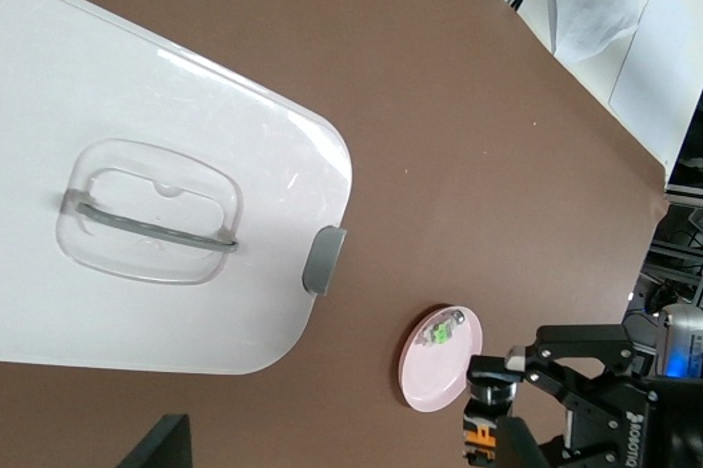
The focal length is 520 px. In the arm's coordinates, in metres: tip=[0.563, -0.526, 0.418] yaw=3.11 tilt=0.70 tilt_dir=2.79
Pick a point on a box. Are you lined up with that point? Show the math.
Box: at (24, 71)
Going straight down, the gripper lands at: (122, 256)
Error right in the image ≈ -0.037 m
Error up in the image ≈ 0.125 m
Image right, in the arm's axes = (cos(yaw), sin(yaw)) = (cos(3.11), sin(3.11)) = (-1.000, 0.032)
Image up, in the arm's axes = (-sin(yaw), cos(yaw)) = (-0.032, -1.000)
Move = error right * image right + error up * image up = -0.037 * (-1.000, 0.032) + 0.125 * (-0.032, -1.000) = (0.033, -0.126) m
Target = tip + move = (0.563, -0.526) + (0.033, -0.126) = (0.596, -0.652) m
Length of the move = sqrt(0.033^2 + (-0.126)^2) = 0.130 m
Lined up (within 0.02 m)? 0.130 >= 0.02, so no
